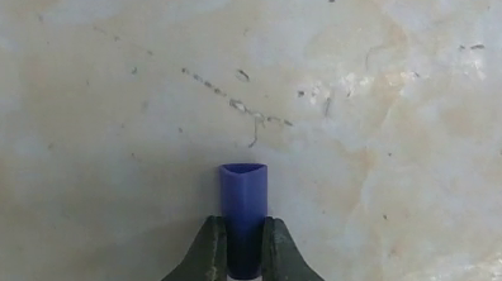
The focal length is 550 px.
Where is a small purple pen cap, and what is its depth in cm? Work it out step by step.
Position in the image: (244, 176)
Opposite edges: (243, 163), (243, 279)
Size in pixels = 279 - 163 = 116 px
True size ≈ 3.2 cm
Depth = focal length * true size / size in pixels = 550 * 3.2 / 116 = 15.2 cm
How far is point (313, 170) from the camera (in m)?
0.15
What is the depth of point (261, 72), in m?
0.14
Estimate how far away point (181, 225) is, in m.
0.15
